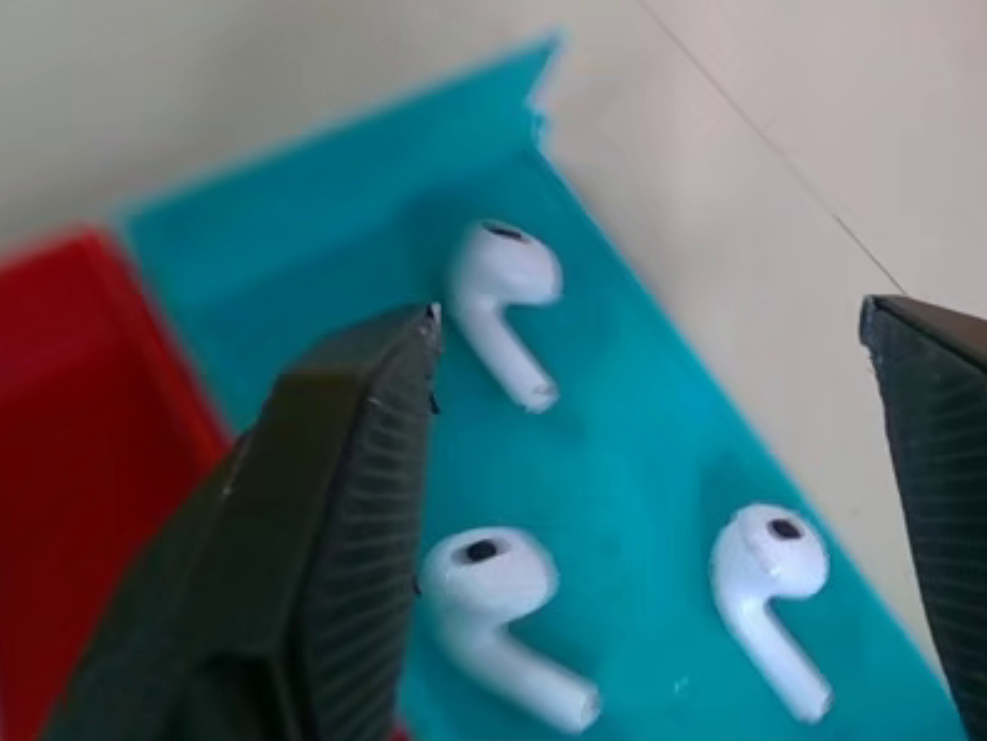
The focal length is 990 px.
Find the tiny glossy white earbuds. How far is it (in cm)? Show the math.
Position in the image: (771, 572)
Opposite edges: (768, 504), (772, 684)
Apparent size = √((772 − 768)² + (684 − 504)²) = 180 px
Physical size ≈ 3.0 cm
Depth = focal length × physical size ÷ apparent size = 990 × 3.0 ÷ 180 = 16.5 cm
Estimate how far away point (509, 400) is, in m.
0.19
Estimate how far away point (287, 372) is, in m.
0.08
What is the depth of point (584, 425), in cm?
18.9
